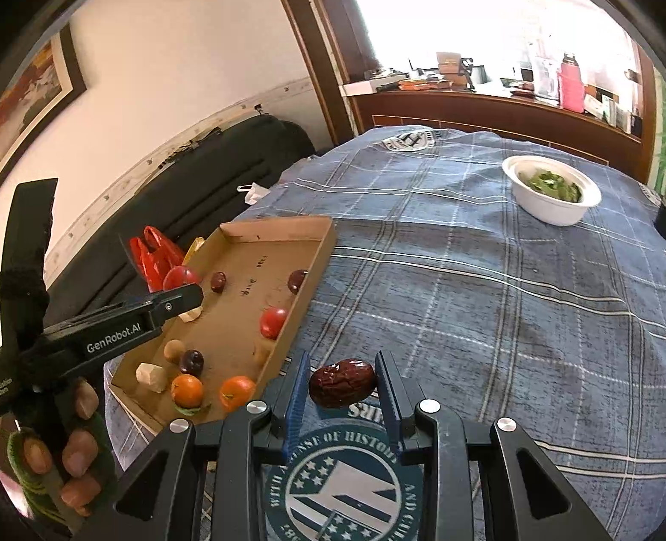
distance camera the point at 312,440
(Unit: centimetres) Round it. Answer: 17 cm
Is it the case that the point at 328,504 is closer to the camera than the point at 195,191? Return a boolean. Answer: true
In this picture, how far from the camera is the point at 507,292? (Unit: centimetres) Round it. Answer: 21 cm
